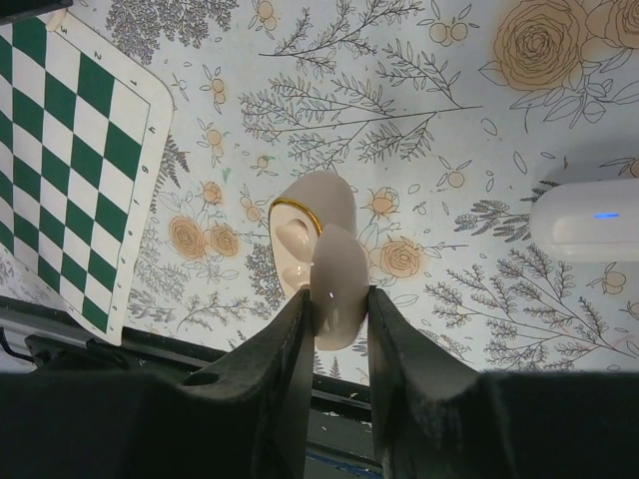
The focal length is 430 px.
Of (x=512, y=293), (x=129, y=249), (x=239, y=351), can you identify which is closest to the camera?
(x=239, y=351)

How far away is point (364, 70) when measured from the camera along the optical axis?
0.242 metres

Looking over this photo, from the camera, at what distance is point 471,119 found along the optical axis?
224 mm

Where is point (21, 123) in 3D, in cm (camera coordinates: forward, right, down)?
(41.6, -27.8, -10.9)

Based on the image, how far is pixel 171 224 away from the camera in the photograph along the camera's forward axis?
0.373 meters

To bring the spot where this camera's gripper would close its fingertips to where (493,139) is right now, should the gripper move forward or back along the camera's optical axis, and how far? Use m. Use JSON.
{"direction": "forward", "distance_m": 0.074}

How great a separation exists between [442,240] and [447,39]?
112 mm

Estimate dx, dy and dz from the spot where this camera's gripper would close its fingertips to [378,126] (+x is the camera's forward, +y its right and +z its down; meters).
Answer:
(0.102, 0.028, -0.086)

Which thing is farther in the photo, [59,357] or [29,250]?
[59,357]

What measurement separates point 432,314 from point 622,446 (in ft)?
0.860

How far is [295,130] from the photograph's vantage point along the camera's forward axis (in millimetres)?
279

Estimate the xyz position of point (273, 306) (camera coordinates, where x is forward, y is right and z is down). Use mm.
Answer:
(353, -37, 55)

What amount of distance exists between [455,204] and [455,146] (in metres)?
0.033

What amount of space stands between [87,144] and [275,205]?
1.021ft

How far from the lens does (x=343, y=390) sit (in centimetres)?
35.7

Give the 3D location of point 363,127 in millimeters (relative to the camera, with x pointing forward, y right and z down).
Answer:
(256, 27, -67)

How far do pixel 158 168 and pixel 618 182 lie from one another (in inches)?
12.34

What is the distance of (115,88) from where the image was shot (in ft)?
1.114

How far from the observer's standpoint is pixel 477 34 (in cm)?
20.8

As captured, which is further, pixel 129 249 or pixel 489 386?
pixel 129 249

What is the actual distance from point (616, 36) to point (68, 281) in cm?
53.2

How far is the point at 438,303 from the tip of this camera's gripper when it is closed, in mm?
148

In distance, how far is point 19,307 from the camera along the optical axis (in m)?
0.590

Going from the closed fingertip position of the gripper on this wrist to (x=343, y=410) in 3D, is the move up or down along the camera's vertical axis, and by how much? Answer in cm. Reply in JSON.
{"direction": "down", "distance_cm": 12.6}

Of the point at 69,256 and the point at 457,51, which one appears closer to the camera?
the point at 457,51

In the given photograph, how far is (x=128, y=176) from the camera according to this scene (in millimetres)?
373

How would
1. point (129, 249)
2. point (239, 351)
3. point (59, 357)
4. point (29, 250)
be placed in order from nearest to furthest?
point (239, 351), point (129, 249), point (29, 250), point (59, 357)
